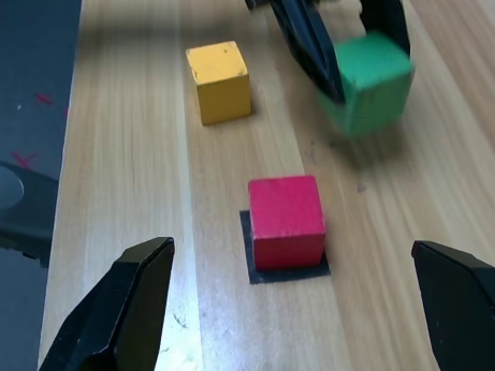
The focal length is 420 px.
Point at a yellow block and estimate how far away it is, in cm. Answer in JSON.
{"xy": [217, 64], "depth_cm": 30.5}
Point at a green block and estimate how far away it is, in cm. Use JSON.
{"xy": [377, 72], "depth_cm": 24.7}
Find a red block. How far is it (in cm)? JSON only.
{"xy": [287, 214], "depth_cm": 23.8}
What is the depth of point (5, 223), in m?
0.436
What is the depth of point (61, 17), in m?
1.670
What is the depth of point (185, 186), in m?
0.296
